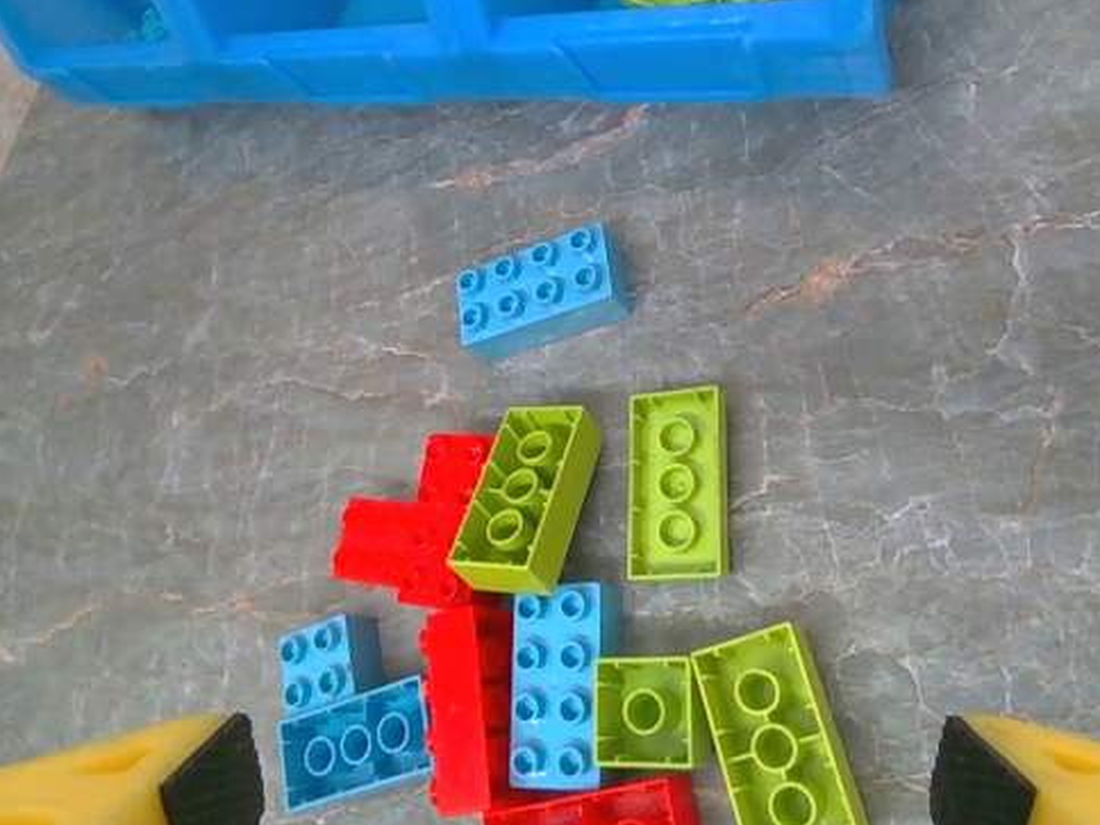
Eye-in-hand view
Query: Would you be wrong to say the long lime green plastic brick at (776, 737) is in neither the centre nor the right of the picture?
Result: yes
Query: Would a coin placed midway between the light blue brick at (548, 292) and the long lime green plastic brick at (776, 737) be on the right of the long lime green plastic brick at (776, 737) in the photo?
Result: no
